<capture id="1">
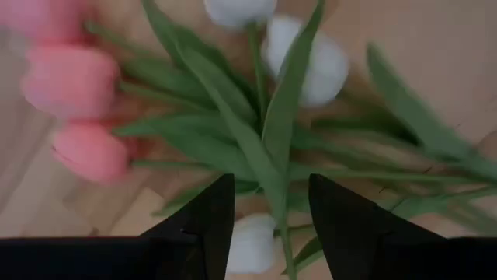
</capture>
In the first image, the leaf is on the right.
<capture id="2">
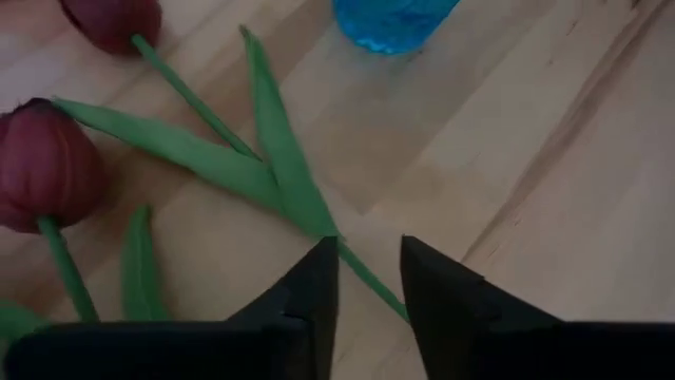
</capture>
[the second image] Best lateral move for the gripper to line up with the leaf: left.
